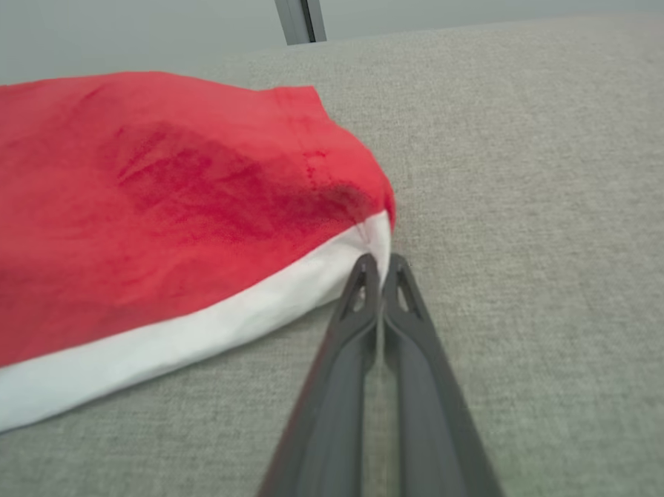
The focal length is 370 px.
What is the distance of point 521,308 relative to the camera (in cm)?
10.4

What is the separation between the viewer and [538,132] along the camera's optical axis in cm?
15.5

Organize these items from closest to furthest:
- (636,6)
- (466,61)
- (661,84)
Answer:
(661,84), (466,61), (636,6)

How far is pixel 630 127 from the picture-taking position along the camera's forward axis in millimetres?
147

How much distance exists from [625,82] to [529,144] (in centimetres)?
8.6

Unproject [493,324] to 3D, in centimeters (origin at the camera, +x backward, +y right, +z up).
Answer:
(-10.2, 4.8, -2.2)

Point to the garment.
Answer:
(98, 203)

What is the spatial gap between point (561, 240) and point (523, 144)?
56mm

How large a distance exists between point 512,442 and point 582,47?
0.248 metres

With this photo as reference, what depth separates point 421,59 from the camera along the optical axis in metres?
0.230

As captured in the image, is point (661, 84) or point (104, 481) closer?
point (104, 481)

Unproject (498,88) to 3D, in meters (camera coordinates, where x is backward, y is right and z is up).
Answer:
(-0.187, 0.091, 0.088)

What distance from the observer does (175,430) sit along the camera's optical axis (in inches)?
4.09

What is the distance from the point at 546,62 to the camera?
0.200m

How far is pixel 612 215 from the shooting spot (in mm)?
118

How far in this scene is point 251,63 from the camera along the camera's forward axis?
27.8 cm

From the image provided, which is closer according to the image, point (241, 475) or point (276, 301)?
point (241, 475)

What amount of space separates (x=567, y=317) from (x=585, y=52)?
0.649ft
